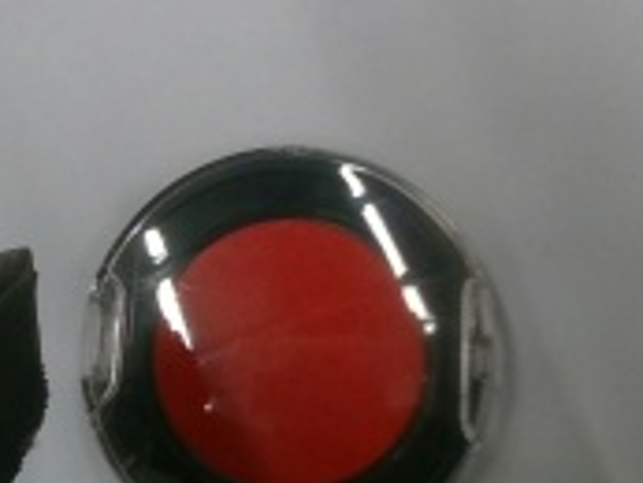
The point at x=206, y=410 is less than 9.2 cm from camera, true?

no

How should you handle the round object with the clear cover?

Grip it gently by its outer rim so the clear cover doesn't get scratched or cracked.

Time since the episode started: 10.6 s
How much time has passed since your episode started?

10.6 seconds have passed since the episode started.

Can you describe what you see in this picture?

A round object with a red center, a black ring and a clear shiny cover lies on a plain light grey surface, with part of a dark shape at the left edge.

